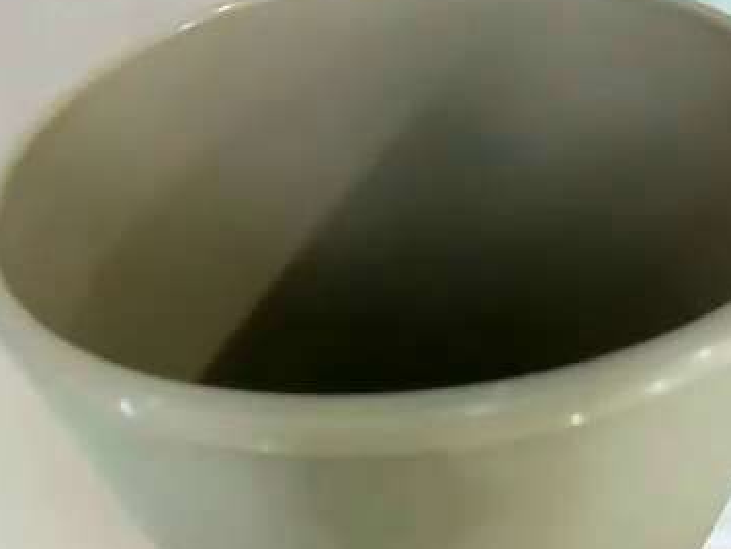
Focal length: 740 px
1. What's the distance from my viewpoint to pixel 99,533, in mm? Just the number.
314
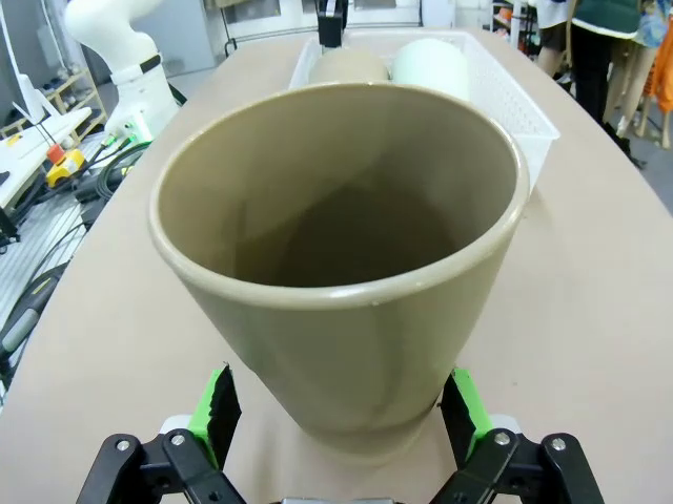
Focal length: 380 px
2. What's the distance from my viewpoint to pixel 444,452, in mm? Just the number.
176
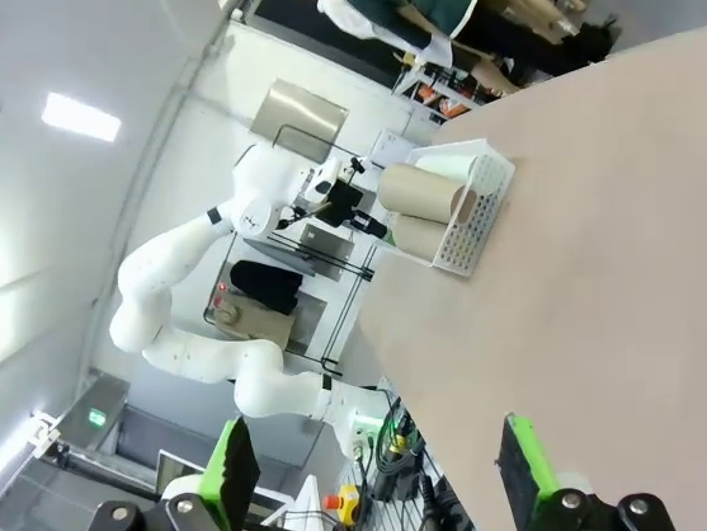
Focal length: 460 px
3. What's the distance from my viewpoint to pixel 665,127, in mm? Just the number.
379
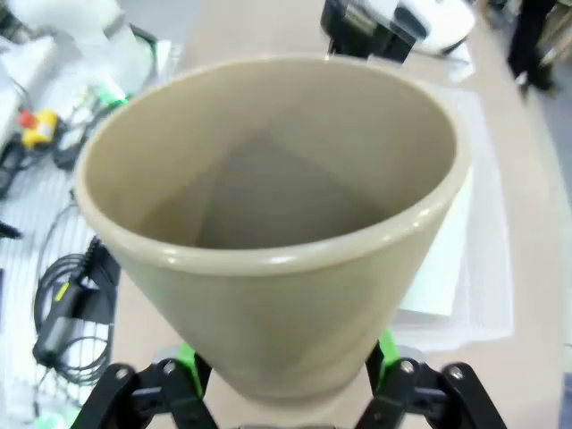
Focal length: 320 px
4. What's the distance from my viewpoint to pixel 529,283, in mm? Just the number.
333
